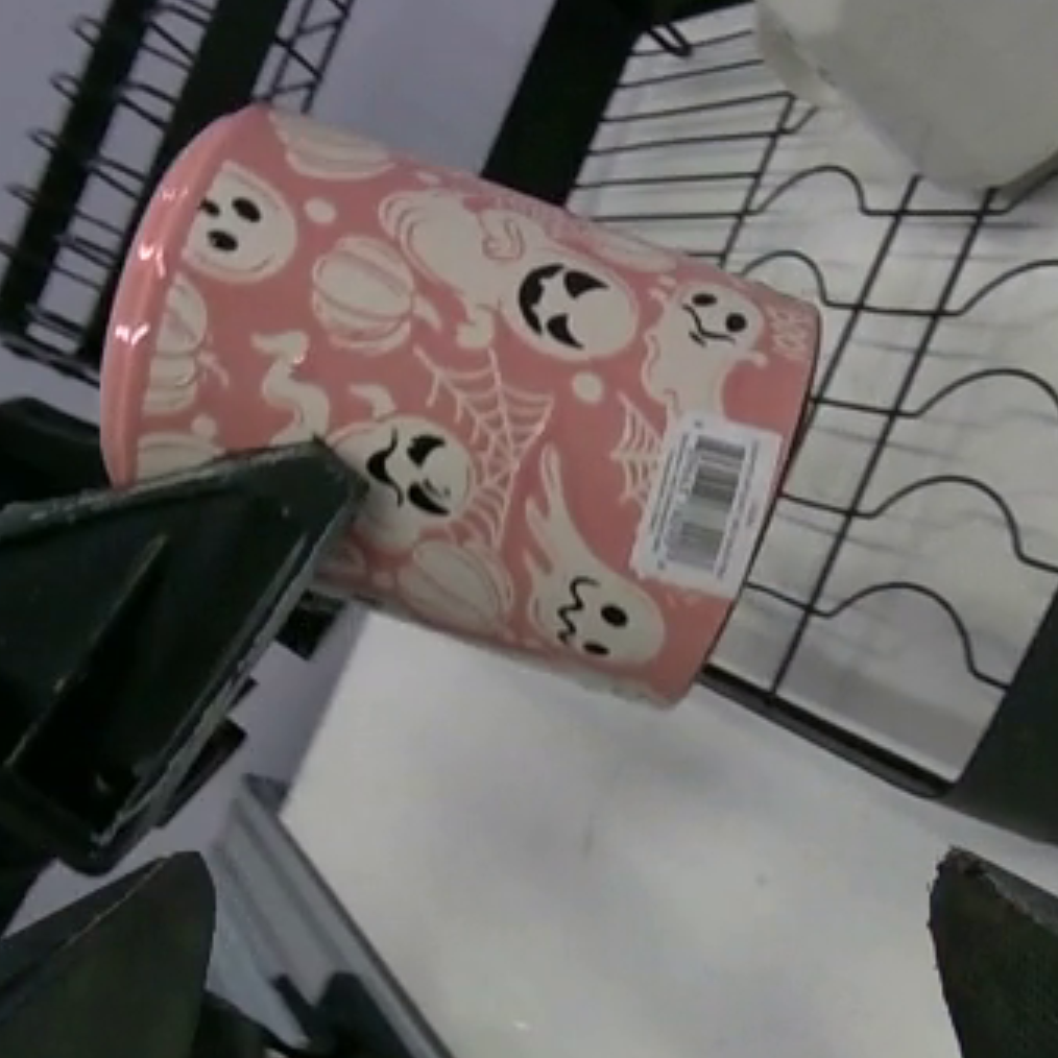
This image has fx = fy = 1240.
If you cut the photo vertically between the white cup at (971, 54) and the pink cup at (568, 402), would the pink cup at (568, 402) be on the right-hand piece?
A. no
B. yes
A.
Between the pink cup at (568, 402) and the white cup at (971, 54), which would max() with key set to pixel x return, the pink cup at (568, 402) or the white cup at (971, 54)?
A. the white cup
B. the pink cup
A.
